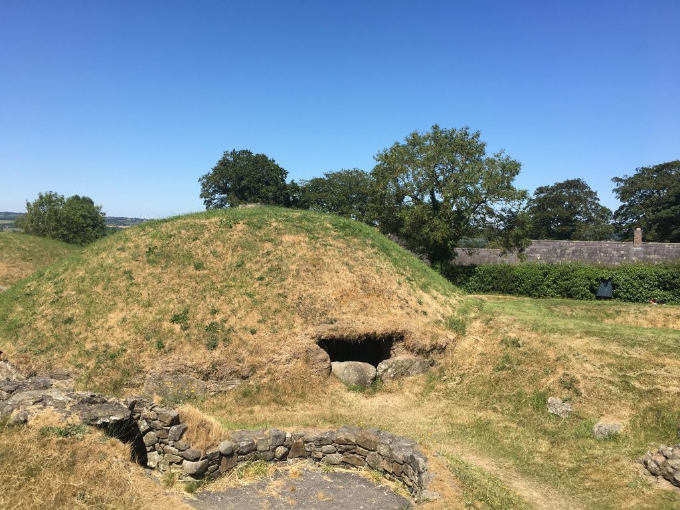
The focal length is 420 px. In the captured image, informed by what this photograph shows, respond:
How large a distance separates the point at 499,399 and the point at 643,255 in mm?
27243

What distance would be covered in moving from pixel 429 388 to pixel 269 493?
9013 mm

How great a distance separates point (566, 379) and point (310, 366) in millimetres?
9635

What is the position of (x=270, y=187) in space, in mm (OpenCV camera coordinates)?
(-11206, -10885, 68625)

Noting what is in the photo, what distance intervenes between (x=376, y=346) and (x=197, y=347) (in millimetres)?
8000

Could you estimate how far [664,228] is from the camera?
5684cm

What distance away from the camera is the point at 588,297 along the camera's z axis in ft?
95.2

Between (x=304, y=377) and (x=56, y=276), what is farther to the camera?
(x=56, y=276)

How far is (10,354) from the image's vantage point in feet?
54.1

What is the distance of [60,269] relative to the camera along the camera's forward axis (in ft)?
68.2

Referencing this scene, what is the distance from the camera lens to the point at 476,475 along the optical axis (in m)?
10.7

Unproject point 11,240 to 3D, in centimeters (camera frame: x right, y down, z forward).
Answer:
(-2601, -118, 3366)

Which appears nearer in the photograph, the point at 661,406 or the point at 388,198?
the point at 661,406

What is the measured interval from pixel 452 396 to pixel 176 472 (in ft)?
34.5

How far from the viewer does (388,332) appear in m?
18.7

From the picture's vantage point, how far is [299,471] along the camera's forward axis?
11375 millimetres

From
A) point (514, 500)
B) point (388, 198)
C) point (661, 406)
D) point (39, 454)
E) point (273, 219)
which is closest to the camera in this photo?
point (39, 454)

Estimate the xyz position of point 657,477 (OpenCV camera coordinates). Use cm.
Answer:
(799, 560, 1068)

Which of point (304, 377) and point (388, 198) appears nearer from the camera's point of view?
point (304, 377)

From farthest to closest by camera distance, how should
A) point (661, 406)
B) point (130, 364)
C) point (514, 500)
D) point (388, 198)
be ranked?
point (388, 198) > point (130, 364) > point (661, 406) > point (514, 500)

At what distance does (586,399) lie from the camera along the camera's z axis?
1452 cm

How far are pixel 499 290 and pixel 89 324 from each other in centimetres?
2654

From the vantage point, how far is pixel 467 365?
18328 millimetres
